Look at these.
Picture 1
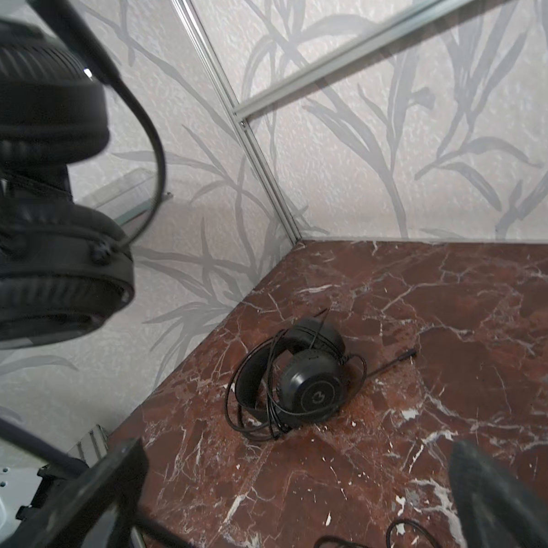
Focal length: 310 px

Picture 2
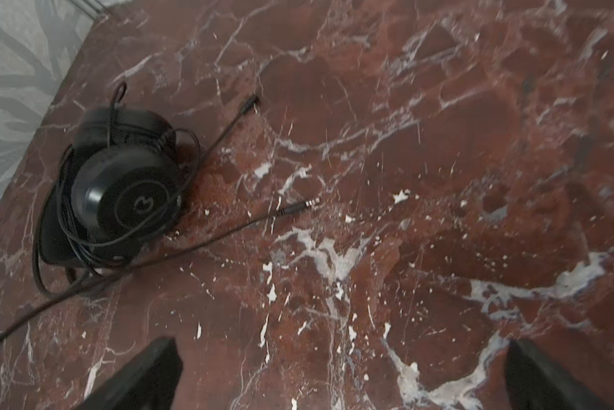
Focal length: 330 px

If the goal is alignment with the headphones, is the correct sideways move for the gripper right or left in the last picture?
Left.

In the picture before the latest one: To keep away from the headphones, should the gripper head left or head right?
Right.

